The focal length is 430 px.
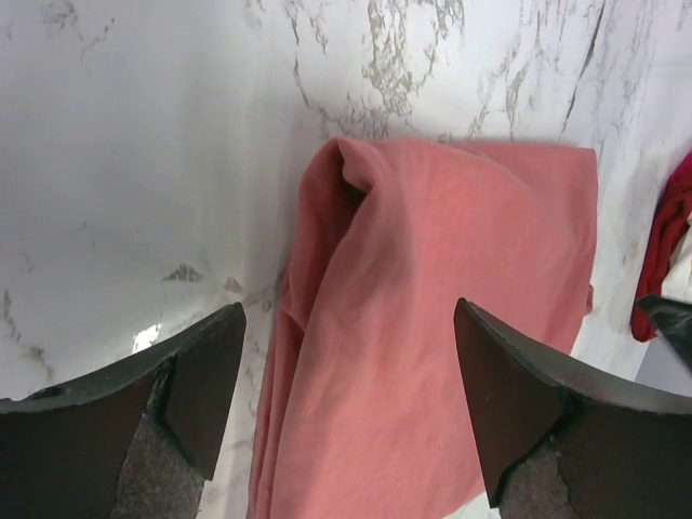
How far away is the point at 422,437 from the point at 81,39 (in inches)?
9.02

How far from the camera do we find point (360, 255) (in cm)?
15.1

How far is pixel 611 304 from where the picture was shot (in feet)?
1.583

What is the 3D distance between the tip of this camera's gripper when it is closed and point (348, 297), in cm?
0.8

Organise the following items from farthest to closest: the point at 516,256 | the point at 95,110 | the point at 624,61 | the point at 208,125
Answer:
the point at 624,61 > the point at 516,256 > the point at 208,125 > the point at 95,110

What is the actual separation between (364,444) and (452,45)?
195mm

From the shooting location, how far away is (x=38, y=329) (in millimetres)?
125

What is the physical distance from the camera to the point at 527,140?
267 millimetres

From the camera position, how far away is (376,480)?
221 mm

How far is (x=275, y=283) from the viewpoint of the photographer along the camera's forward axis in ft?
0.576

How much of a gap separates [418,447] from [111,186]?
7.92 inches

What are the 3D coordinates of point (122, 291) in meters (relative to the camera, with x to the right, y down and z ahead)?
(-0.075, 0.010, 0.138)

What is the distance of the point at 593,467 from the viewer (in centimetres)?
6.4

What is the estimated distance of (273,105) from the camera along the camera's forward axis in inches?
6.00

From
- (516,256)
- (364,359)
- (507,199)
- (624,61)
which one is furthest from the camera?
(624,61)

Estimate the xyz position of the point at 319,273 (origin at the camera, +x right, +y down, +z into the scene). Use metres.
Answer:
(-0.012, 0.004, 0.160)

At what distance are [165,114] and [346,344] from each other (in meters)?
0.101

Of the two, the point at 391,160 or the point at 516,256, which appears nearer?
the point at 391,160

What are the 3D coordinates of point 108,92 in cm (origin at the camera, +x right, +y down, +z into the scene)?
(-6.9, -4.8, 12.0)

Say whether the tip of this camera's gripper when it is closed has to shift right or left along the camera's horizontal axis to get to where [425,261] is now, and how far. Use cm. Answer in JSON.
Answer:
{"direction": "right", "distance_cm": 3.5}

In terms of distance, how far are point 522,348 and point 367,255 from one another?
67mm

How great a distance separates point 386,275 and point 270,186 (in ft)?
0.181

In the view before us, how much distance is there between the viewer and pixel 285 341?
172 mm

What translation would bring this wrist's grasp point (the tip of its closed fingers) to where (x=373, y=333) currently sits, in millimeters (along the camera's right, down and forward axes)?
(10, 10, 17)

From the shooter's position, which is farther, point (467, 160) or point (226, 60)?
point (467, 160)

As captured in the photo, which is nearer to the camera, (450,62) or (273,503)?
(273,503)

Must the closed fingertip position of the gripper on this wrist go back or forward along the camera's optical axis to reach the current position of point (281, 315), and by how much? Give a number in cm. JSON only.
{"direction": "forward", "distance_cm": 2.2}
